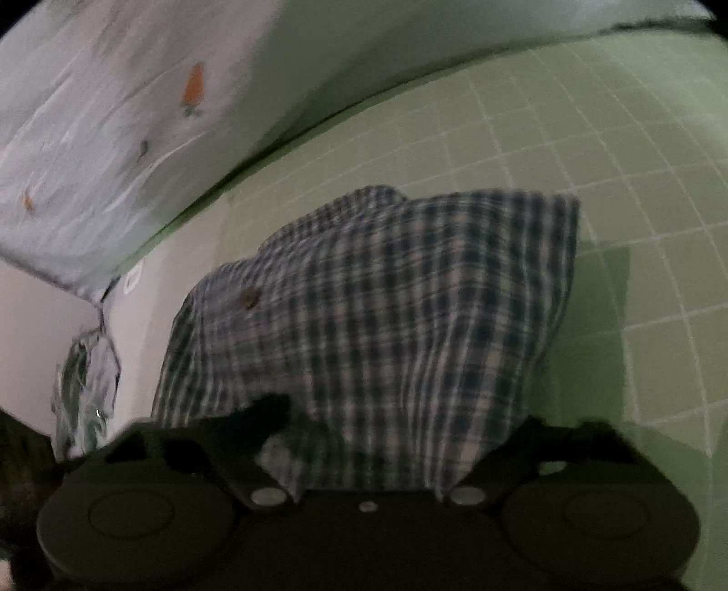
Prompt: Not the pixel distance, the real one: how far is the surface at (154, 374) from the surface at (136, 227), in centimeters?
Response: 30.8 centimeters.

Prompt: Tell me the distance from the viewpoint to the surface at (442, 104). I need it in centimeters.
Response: 22.8 centimeters.

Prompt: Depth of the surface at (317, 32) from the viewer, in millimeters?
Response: 234 millimeters.

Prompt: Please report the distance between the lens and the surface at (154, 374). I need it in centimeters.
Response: 29.8 centimeters.

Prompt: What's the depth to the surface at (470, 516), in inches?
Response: 2.0 inches.

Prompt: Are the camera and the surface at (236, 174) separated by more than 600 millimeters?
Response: No.

